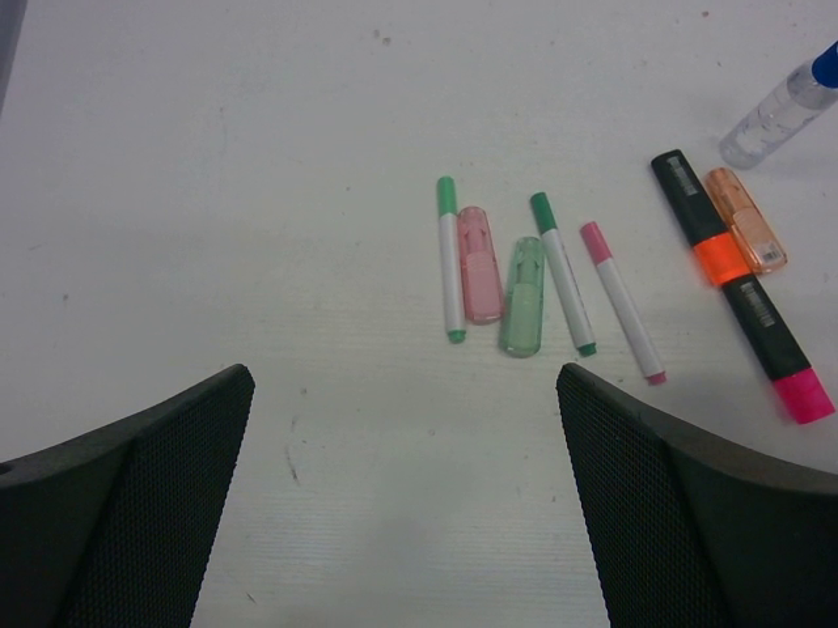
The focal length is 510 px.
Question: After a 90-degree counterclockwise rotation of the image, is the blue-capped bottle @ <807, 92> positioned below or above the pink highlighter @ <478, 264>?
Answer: above

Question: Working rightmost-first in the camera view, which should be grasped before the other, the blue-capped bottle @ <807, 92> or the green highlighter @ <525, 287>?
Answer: the blue-capped bottle

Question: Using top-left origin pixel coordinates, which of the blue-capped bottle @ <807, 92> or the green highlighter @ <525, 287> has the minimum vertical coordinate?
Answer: the blue-capped bottle

